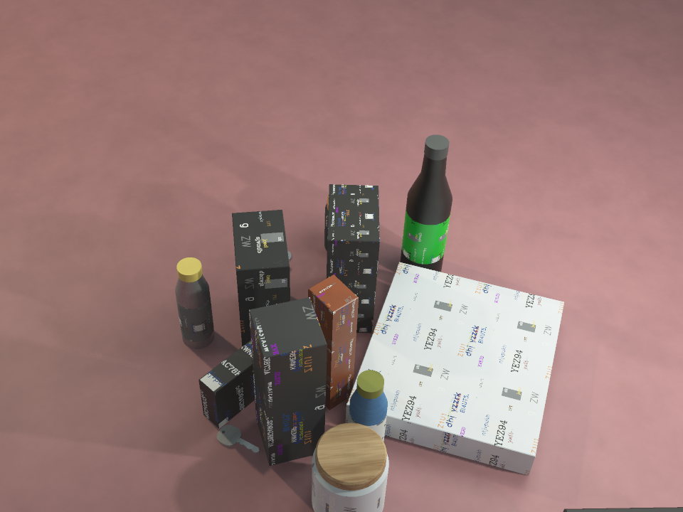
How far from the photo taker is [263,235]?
113.0 cm

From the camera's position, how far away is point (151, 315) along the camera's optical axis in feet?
4.074

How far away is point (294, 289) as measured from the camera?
4.206ft

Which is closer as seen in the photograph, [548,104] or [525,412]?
[525,412]

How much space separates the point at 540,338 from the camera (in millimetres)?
1178

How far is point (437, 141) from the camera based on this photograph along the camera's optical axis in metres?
1.150

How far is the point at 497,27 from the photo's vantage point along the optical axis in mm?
1761

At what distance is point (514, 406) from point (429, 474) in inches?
5.17

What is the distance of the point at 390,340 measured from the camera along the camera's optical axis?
46.00 inches

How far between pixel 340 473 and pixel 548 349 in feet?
1.148

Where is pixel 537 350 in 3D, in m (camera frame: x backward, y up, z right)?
(-1.164, -0.119, 0.248)

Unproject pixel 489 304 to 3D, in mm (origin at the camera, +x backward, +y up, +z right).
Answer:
(-1216, -64, 195)

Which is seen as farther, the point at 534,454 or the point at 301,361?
the point at 534,454

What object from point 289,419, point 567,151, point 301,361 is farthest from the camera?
point 567,151

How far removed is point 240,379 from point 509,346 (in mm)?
342

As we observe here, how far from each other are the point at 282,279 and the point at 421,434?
0.249 m

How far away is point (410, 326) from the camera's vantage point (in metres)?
1.186
